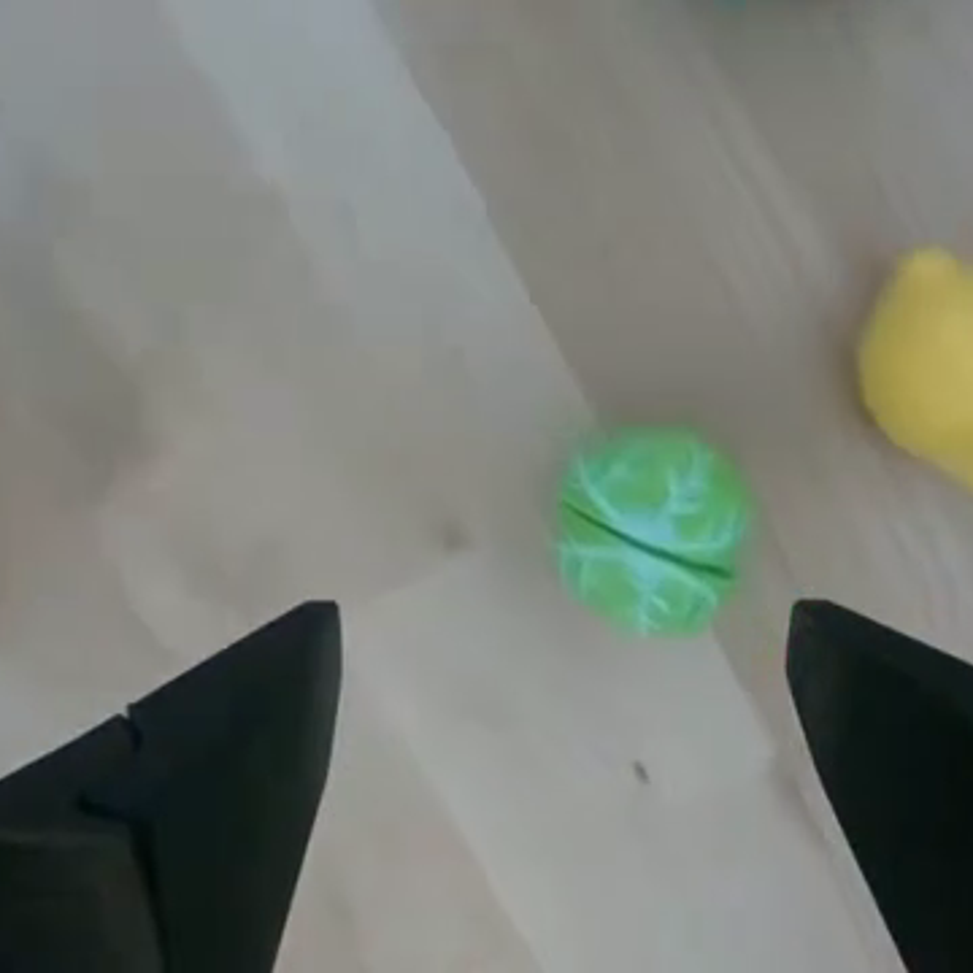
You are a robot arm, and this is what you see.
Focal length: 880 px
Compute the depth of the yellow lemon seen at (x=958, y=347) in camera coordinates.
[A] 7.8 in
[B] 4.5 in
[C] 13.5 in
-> [A]
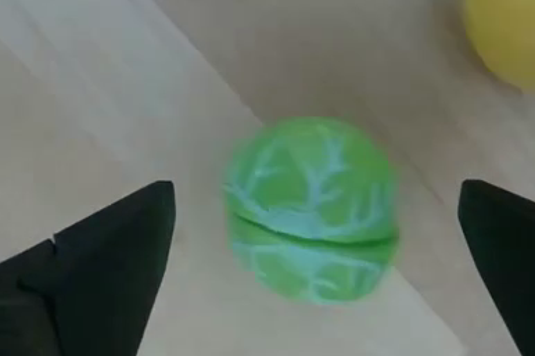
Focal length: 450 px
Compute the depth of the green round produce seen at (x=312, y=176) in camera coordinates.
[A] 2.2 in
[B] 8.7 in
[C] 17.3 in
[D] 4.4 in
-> [D]
